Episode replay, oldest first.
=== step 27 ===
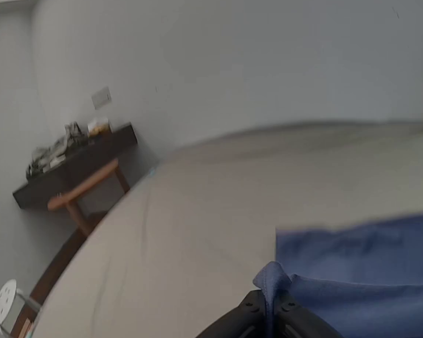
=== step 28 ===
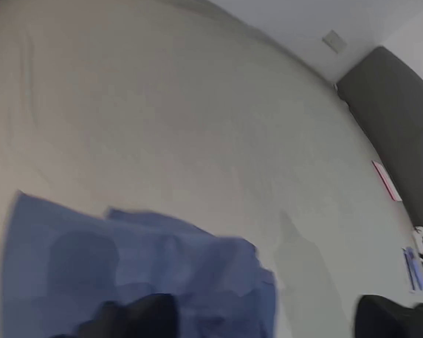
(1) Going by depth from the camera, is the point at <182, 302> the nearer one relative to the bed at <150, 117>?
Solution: yes
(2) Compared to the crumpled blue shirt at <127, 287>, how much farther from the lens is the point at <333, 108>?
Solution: 72.3 cm
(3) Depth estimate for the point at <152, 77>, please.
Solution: 35.2 cm
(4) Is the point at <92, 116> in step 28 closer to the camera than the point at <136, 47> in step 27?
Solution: yes
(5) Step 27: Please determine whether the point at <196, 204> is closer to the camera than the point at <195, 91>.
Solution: yes
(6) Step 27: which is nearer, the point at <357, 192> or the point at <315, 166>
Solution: the point at <357, 192>
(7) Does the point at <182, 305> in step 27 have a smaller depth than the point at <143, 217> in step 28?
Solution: no
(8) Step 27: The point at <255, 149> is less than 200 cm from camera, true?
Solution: yes
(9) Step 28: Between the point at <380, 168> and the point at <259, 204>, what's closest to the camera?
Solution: the point at <259, 204>
